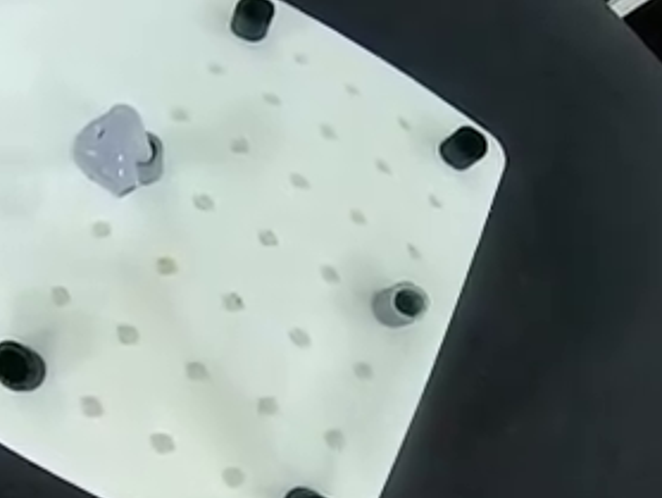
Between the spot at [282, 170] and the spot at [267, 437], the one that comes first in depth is the spot at [267, 437].
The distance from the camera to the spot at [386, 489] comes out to 13.2 centimetres.
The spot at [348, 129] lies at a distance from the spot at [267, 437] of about 9.3 centimetres.
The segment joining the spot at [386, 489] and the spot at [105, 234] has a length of 10.5 centimetres.
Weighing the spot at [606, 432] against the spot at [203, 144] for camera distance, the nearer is the spot at [203, 144].
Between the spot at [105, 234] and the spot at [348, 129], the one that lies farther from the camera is the spot at [348, 129].
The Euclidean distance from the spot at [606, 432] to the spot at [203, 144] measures 17.9 centimetres.
